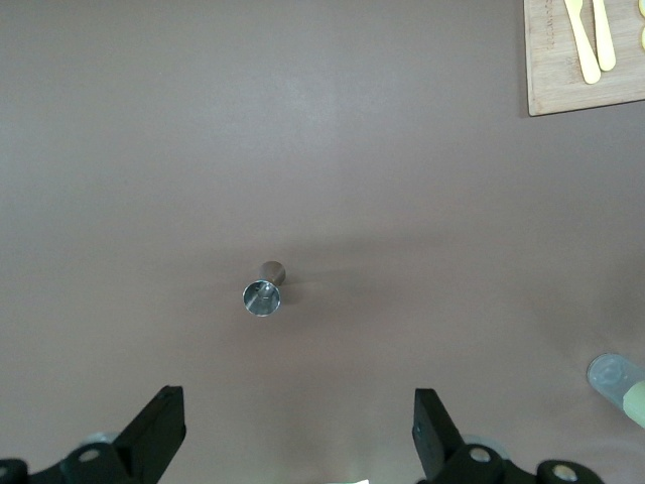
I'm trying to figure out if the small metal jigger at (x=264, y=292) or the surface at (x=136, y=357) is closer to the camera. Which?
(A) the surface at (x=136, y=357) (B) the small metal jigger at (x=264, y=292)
B
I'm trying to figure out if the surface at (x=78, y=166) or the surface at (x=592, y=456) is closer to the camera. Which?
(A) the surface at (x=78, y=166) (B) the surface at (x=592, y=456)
A
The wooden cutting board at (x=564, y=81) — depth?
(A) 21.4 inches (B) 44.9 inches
A
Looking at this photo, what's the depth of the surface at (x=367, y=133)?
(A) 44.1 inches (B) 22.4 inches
B
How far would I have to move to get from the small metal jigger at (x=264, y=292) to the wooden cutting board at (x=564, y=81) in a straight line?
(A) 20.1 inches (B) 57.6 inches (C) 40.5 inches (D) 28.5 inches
A
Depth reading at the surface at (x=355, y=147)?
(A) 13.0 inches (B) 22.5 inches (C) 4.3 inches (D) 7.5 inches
B
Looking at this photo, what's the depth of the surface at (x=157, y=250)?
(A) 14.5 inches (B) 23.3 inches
B
